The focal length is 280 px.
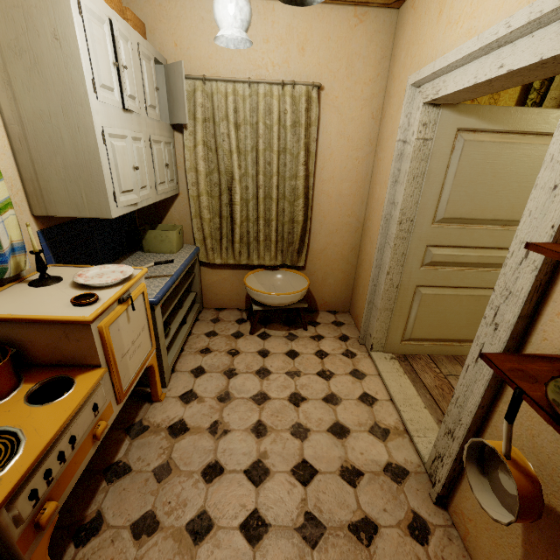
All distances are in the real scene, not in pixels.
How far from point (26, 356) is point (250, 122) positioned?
2.43m

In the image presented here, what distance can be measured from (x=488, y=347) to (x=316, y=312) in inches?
88.1

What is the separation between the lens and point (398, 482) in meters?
1.66

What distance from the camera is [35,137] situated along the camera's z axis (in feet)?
4.95

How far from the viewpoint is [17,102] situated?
4.73 feet

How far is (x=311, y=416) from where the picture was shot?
207 cm

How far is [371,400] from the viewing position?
2.23 metres

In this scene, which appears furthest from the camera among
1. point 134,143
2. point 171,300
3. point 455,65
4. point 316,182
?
point 316,182

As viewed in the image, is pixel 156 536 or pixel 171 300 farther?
pixel 171 300

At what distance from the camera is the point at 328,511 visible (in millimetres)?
1511

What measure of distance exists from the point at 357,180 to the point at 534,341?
7.31 ft

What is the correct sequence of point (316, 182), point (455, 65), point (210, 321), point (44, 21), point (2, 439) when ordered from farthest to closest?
point (210, 321), point (316, 182), point (455, 65), point (44, 21), point (2, 439)

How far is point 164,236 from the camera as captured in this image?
2713mm

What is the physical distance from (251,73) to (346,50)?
85 centimetres

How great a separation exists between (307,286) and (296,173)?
1.11m

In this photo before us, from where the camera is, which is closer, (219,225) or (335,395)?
(335,395)

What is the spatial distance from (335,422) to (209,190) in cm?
238

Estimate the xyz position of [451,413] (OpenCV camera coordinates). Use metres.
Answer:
(0.93, 0.72, 1.52)

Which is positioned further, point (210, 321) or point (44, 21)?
point (210, 321)

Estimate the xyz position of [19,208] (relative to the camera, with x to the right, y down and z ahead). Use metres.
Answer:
(-1.48, -0.40, 1.59)

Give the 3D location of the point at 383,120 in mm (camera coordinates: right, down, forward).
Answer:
(966, -1487, 2607)

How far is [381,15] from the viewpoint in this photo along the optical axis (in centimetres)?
237

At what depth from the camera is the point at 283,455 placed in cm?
178
